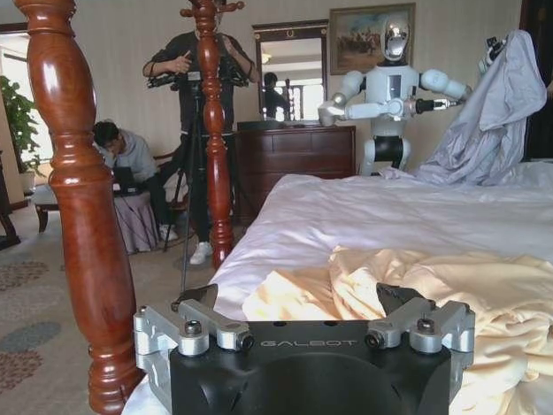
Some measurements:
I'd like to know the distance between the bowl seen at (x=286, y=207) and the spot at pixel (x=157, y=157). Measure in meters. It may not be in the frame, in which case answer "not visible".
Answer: not visible
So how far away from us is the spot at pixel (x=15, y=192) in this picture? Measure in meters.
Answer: 4.51 metres
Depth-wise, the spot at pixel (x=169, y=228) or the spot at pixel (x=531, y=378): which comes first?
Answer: the spot at pixel (x=531, y=378)
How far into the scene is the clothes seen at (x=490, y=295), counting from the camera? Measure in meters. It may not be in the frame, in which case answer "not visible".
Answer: 0.41 metres
